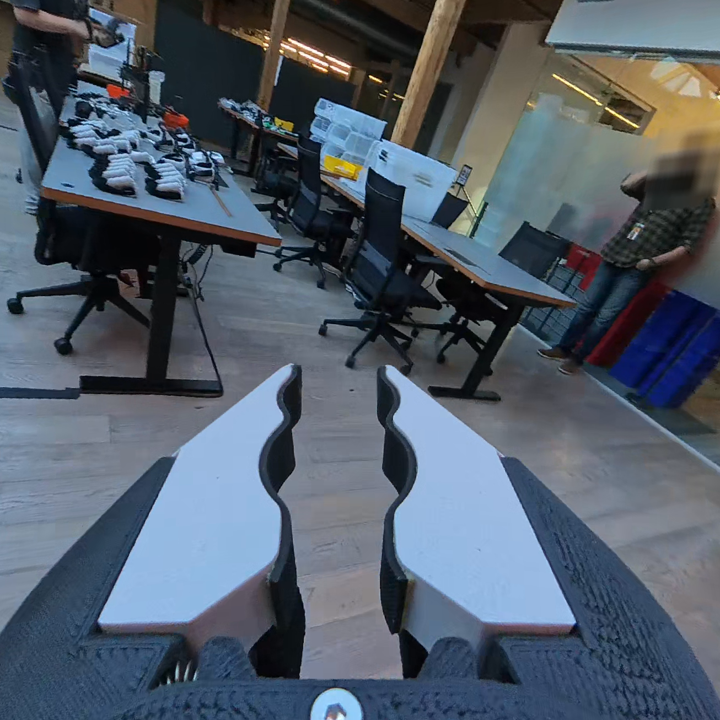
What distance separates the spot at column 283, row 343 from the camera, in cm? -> 268.9 centimeters
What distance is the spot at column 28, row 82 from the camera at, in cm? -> 158.3 centimeters
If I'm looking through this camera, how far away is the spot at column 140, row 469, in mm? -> 1492 millimeters
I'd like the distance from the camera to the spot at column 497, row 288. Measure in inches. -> 94.5 inches
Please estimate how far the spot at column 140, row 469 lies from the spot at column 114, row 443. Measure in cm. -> 15.8 centimeters
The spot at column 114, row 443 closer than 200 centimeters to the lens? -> yes
